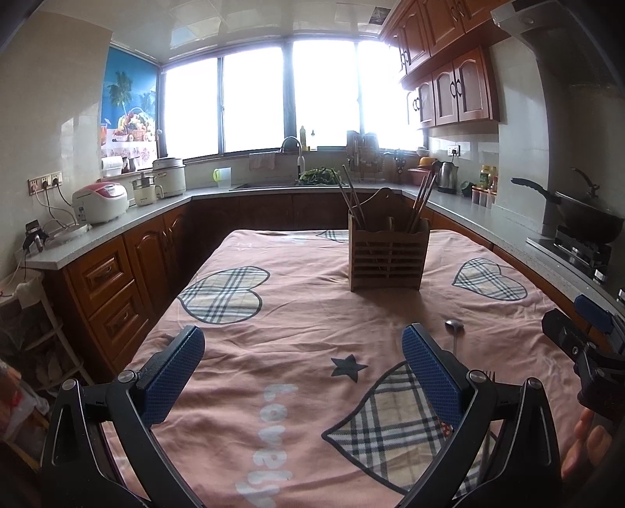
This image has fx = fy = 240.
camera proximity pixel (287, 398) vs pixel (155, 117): pixel (287, 398)
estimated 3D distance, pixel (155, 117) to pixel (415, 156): 2520 mm
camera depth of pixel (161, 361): 74 mm
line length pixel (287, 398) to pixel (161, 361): 194 mm
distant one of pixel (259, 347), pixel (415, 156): pixel (415, 156)
